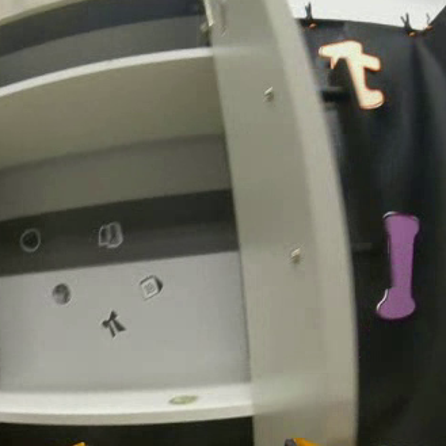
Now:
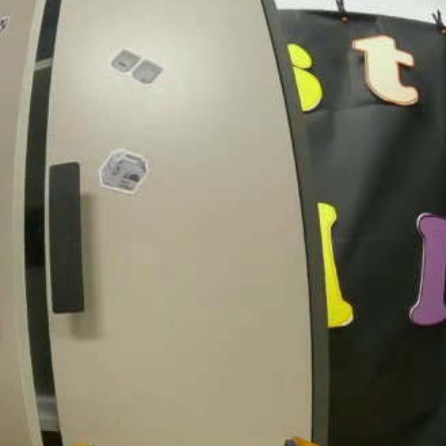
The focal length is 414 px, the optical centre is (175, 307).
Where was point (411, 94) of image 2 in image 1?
[377, 97]
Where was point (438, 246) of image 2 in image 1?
[404, 243]
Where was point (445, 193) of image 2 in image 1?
[411, 191]
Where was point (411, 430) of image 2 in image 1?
[387, 419]
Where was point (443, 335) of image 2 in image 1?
[413, 328]
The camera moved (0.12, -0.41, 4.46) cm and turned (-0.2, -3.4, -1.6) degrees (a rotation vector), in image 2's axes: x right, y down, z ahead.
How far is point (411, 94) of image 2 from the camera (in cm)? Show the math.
Match in image 1: (377, 97)
Lens distortion: too large to triangulate
Depth by eye ≈ 76.3 cm
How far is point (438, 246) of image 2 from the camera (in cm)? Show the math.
Match in image 1: (404, 243)
Lens distortion: too large to triangulate
Depth by eye ≈ 82.8 cm
